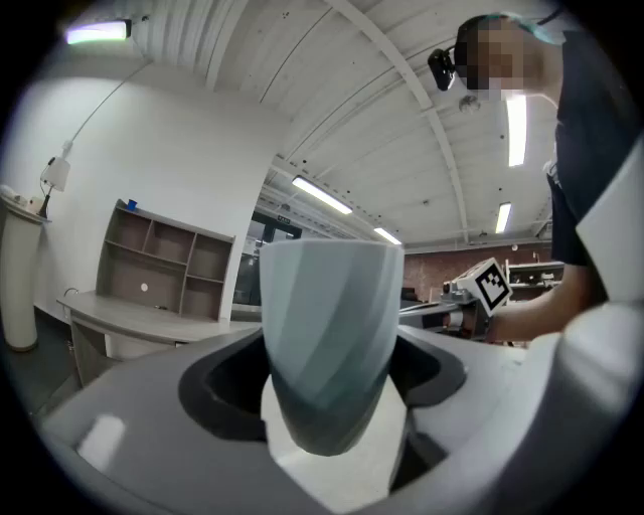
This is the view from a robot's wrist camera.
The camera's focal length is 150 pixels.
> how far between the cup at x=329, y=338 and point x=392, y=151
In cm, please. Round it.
238
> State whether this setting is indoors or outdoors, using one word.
Indoors
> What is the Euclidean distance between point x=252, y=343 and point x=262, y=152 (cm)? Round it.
165
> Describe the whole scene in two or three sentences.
A pale blue-grey cup with slanted, twisting facets stands upright in front of the camera, close to the gripper's grey and black parts. On the right, a person with a blurred face and a dark top reaches out beside a black-and-white square marker. Behind them is a large room with a desk and shelf unit on the left and long lights on a pale ceiling.
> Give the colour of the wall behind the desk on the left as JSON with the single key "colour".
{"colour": "white"}
